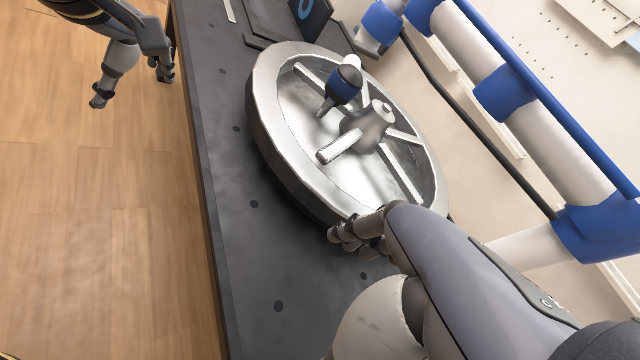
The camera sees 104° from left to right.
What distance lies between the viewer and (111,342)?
1.012 m

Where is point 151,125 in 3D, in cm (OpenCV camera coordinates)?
(-105.7, -34.2, 158.8)

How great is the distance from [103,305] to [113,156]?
0.756 m

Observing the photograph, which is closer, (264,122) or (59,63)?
(264,122)

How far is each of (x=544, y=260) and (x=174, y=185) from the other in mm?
1683

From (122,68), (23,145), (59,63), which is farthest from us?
(59,63)

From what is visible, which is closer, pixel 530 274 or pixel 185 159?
pixel 185 159

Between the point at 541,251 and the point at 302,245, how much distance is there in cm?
69.2

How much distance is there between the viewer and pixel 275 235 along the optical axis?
0.708 m

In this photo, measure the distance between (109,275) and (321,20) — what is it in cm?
155.3

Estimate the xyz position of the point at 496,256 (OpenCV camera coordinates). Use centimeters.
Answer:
(6.5, 2.8, 9.4)

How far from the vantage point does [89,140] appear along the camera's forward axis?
1.349 meters

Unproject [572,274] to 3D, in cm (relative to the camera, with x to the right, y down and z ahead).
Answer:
(199.9, 74.8, 200.4)

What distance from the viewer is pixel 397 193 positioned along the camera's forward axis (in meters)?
1.060

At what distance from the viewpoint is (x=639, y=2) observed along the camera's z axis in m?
1.680

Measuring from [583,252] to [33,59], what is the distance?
2545 mm

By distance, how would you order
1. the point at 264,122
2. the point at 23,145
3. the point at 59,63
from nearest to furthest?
the point at 264,122 < the point at 23,145 < the point at 59,63

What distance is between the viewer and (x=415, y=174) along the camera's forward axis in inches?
48.79

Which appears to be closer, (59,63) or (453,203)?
(59,63)

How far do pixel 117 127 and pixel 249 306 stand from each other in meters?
1.471

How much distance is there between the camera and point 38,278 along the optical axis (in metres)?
0.994

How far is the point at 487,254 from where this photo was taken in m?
0.089

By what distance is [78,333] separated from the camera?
0.977 m
